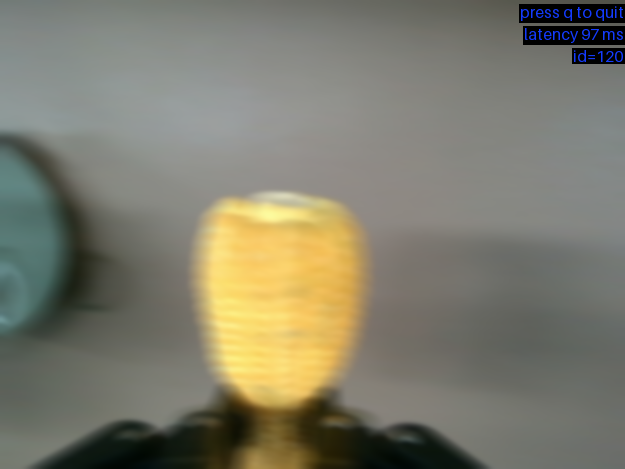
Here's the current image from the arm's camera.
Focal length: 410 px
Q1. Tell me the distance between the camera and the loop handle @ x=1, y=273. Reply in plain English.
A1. Roughly 15.2 inches from the viewpoint.

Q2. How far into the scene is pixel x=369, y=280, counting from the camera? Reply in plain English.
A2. Somewhere near 17.7 inches.

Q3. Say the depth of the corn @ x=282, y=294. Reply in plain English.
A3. It's roughly 4.5 inches from the lens.

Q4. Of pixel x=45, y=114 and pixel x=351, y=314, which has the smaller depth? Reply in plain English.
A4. Pixel x=351, y=314.

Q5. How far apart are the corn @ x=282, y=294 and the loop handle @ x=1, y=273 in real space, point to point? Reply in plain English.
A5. That's roughly 15.7 inches.

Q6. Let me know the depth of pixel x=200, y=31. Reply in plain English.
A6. 17.0 inches.

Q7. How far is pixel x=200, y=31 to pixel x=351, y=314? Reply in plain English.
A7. 16.1 inches

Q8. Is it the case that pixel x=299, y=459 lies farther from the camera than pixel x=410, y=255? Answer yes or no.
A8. no

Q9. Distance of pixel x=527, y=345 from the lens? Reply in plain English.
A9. Approximately 17.1 inches.

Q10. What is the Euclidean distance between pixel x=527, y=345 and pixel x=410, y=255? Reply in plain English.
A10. About 6.3 inches.

